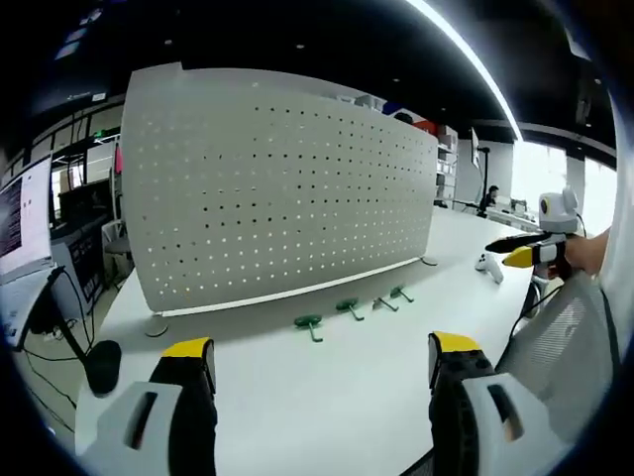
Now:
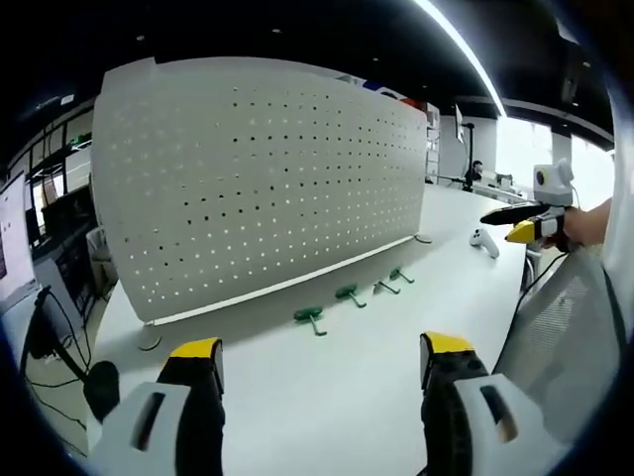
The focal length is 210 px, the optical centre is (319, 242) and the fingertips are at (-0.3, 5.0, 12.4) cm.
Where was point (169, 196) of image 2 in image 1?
[190, 200]
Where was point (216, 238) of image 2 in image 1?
[229, 243]
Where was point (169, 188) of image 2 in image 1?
[191, 193]
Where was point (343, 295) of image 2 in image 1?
[343, 307]
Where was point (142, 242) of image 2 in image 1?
[161, 238]
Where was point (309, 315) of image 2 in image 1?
[309, 323]
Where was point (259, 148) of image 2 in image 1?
[274, 164]
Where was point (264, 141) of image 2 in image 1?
[279, 158]
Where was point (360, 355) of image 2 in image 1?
[353, 363]
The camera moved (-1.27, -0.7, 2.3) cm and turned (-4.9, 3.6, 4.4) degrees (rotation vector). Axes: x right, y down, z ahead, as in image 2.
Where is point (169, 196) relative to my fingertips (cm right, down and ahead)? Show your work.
Same point in image 1: (190, 200)
Lens distortion: too large to triangulate
Depth ≈ 22.1 cm
Right of the camera ≈ -19.8 cm
Down from the camera ≈ -6.0 cm
From the fingertips = (right, down, depth) - fingertips = (-19.8, -6.0, 22.1) - (-0.3, 5.0, 12.4) = (-19.5, -11.0, 9.7) cm
Between the fingers? no
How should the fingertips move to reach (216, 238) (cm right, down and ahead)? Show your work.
Same point in image 1: (229, 243)
Lens distortion: small
With the camera's turn undone = (229, 243) rotated by (4.9, -3.6, -4.4) degrees = (212, 232)
Disparity in y = 232 - 238 = -6 px, too small to triangulate
Depth ≈ 27.9 cm
Right of the camera ≈ -15.0 cm
Down from the camera ≈ -0.6 cm
From the fingertips = (right, down, depth) - fingertips = (-15.0, -0.6, 27.9) - (-0.3, 5.0, 12.4) = (-14.7, -5.6, 15.5) cm
Between the fingers? no
